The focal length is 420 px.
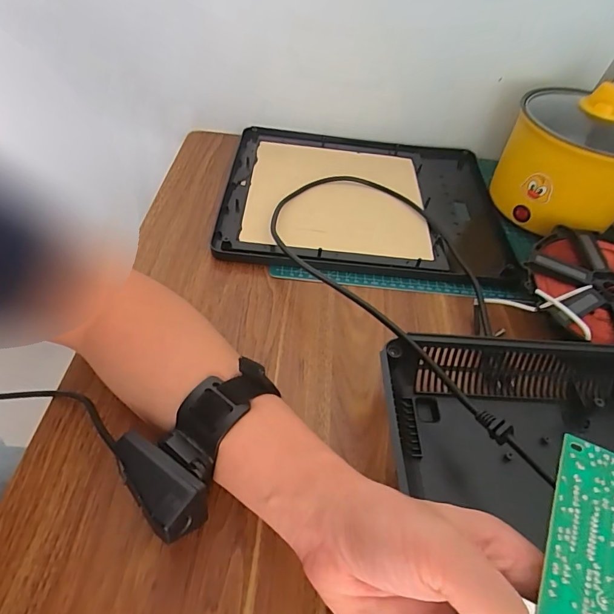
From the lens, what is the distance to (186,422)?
26.5 cm

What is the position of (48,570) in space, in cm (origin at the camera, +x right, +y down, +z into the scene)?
(-16.1, 16.4, 26.4)

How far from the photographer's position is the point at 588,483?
21.4 centimetres

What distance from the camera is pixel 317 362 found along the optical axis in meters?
0.384

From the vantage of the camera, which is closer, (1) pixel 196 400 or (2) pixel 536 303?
(1) pixel 196 400

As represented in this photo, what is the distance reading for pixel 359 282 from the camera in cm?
45.4

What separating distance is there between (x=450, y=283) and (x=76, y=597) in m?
0.413

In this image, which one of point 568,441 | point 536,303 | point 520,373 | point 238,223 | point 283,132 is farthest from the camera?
point 283,132

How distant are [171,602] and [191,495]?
0.261ft

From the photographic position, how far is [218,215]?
0.503 metres

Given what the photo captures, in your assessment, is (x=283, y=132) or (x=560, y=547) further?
(x=283, y=132)

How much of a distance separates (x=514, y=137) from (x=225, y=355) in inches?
18.23

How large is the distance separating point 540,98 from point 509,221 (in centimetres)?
15.4

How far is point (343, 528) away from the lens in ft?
0.687

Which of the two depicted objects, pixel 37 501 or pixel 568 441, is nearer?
pixel 568 441

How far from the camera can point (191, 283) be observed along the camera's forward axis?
1.412 ft

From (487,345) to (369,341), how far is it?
105mm

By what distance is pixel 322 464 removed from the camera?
0.236 metres

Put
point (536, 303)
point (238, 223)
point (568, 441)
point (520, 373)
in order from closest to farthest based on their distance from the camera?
point (568, 441) < point (520, 373) < point (536, 303) < point (238, 223)

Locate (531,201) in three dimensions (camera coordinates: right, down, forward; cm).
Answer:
(26.9, -12.6, 50.7)

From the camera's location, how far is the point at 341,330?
0.410m

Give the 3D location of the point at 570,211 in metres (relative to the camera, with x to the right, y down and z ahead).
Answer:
(0.309, -0.112, 0.495)

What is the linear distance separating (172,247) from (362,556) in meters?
0.363
